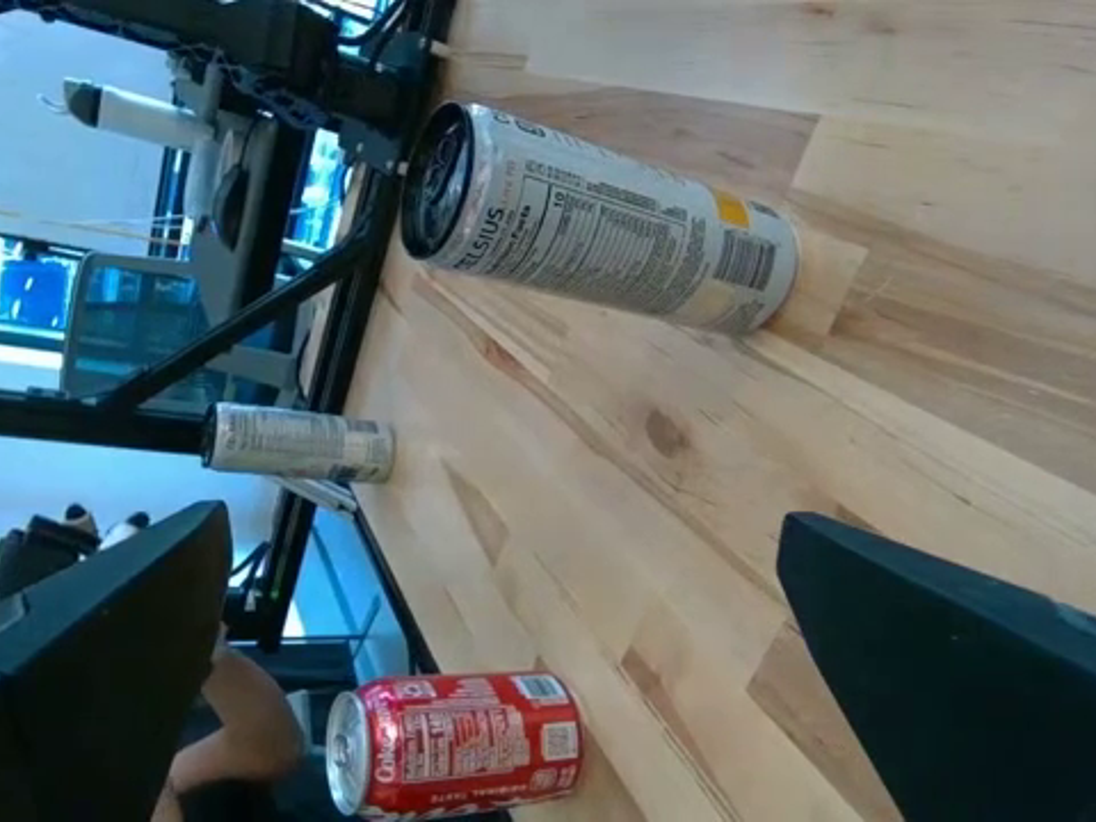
1. How long is the grey can at pixel x=542, y=213?
16.2 centimeters.
2. Jaw opening for the grey can at pixel x=542, y=213?
5.3 centimeters.
3. Which of these is closer to the viewer: the red can at pixel x=450, y=745 or the grey can at pixel x=542, y=213?
The grey can.
